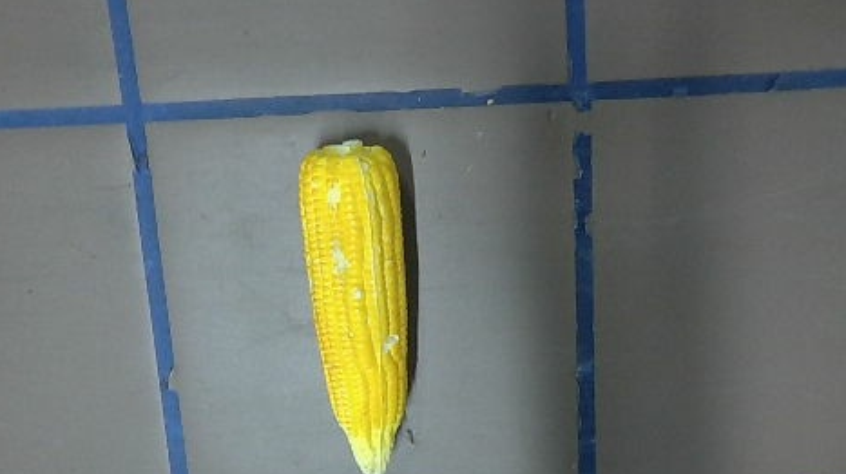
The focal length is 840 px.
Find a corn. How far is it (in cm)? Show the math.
Location: (348, 180)
Opposite edges: (314, 313), (406, 304)
Size in the image = √((406 - 314)² + (313 - 304)²) = 92 px
Actual size ≈ 4.8 cm
Depth = focal length × actual size / size in the image = 840 × 4.8 / 92 = 43.8 cm
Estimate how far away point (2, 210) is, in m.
0.46
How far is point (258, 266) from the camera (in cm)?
46.9
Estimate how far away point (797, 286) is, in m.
0.47
